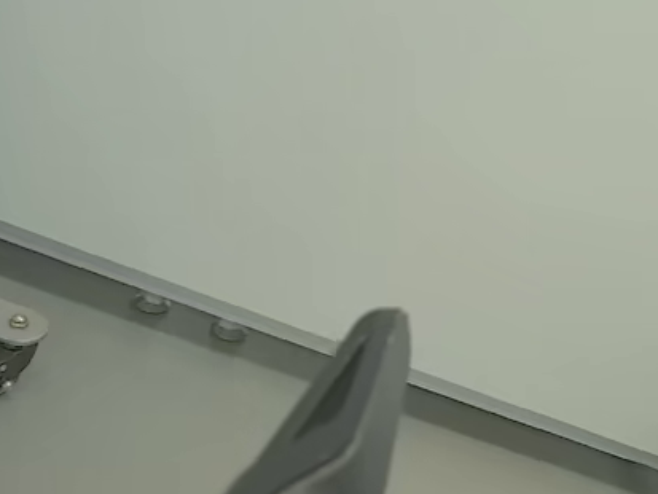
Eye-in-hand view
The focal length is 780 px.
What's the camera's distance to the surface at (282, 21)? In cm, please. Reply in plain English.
73.2 cm.
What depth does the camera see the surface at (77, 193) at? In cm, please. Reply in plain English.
Close to 85.3 cm.
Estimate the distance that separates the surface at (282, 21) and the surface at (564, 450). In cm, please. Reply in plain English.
~60.4 cm
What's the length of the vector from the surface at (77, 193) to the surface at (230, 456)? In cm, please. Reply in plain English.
29.9 cm
